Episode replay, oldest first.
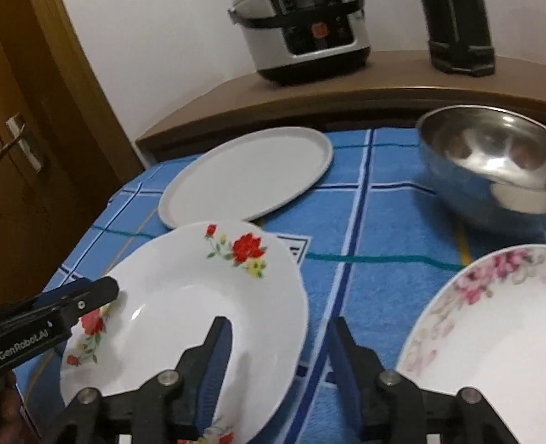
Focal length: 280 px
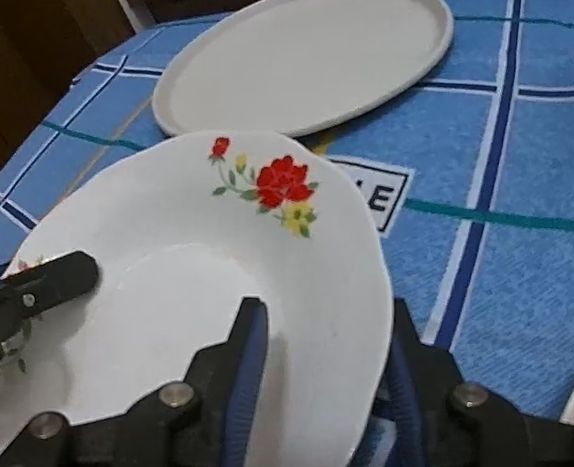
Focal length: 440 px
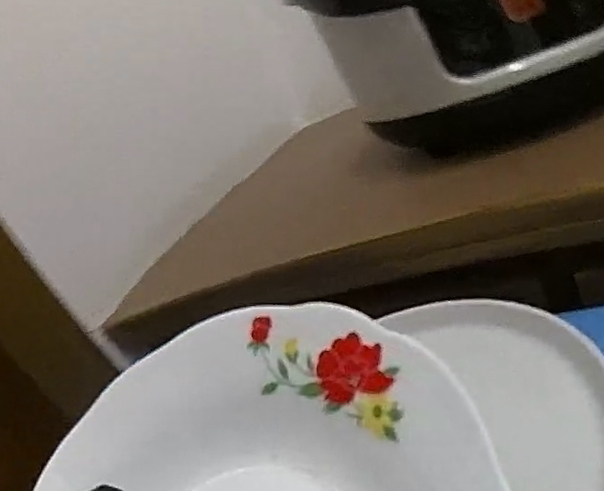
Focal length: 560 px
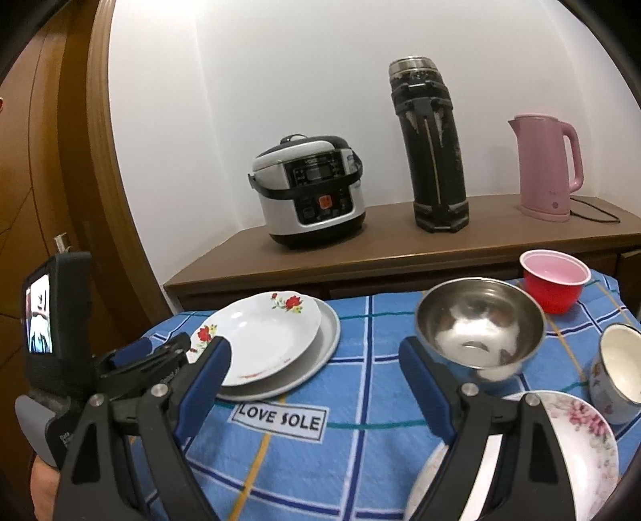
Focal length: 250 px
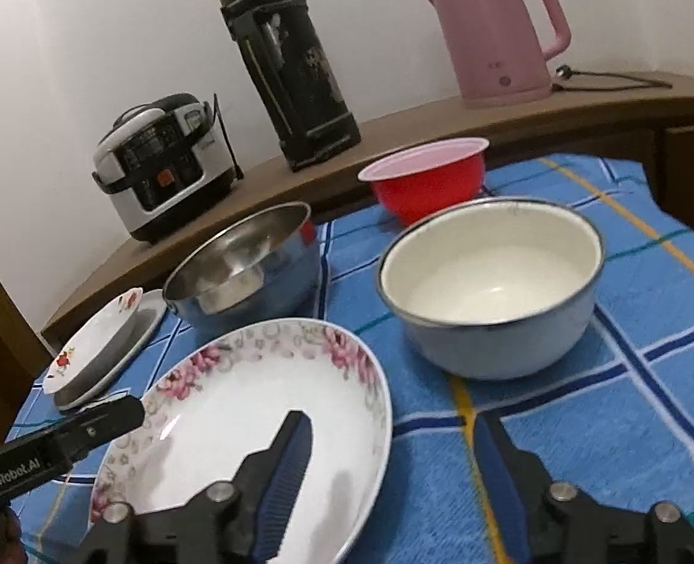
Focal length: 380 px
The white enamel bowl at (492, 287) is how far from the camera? Approx. 19.4 cm
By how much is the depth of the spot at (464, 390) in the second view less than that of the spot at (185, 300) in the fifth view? 14.2 cm
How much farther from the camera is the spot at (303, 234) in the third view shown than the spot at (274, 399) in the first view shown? 26.5 cm
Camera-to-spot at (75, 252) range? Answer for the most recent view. Approx. 67.9 cm
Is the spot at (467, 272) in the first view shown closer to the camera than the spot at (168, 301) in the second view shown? Yes
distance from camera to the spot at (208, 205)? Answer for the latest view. Approx. 55.2 cm
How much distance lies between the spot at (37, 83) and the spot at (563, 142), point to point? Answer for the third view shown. Approx. 43.7 cm
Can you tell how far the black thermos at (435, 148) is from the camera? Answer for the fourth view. Approx. 31.8 cm
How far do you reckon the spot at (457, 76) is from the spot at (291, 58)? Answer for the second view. Approx. 11.0 cm
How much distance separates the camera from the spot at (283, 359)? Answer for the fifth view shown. Approx. 20.5 cm
